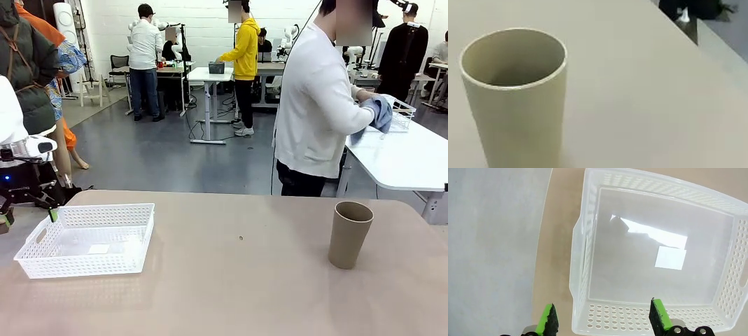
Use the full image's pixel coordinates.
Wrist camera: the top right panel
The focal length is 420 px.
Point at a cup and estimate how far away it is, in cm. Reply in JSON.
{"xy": [515, 116], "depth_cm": 30.8}
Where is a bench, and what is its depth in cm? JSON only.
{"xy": [669, 71], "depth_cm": 57.6}
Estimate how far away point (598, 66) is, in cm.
58.5
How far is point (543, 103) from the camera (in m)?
0.310
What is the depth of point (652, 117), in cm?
50.0
